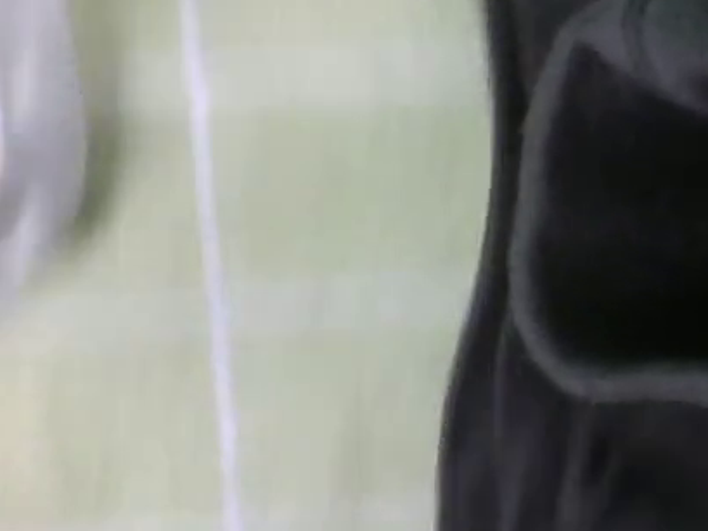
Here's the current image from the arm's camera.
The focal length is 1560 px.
Question: For this image, is the surface at (199, 490) less than 13 inches away from the camera? True or false?
Answer: True.

Question: For this image, is the surface at (585, 424) less than 20 inches away from the camera? True or false?
Answer: True.

Question: For this image, is the surface at (431, 106) less than 6 inches away from the camera? True or false?
Answer: False.

Question: For this image, is the surface at (412, 402) less than 20 inches away from the camera? True or false?
Answer: True.

